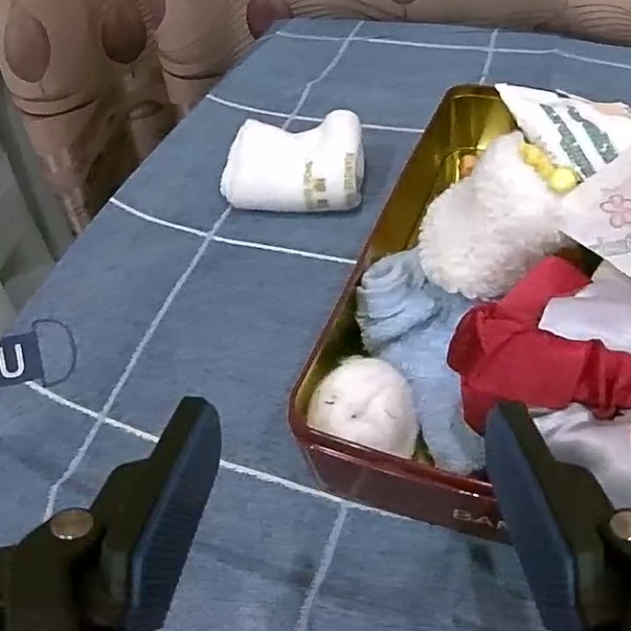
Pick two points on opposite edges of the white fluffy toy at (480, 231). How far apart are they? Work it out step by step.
Real span ≈ 5.9 cm
Endpoints: (427, 277), (544, 179)
Span in the image = sqrt((544 - 427)^2 + (277 - 179)^2) = 153 px
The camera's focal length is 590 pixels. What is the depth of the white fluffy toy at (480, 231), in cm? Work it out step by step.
Depth = focal length * real span / span in the image = 590 * 5.9 / 153 = 22.8 cm
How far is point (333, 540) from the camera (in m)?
0.205
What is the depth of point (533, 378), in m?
0.157
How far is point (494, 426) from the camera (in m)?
0.109
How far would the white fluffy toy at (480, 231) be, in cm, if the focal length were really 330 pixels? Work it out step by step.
Depth = focal length * real span / span in the image = 330 * 5.9 / 153 = 12.7 cm
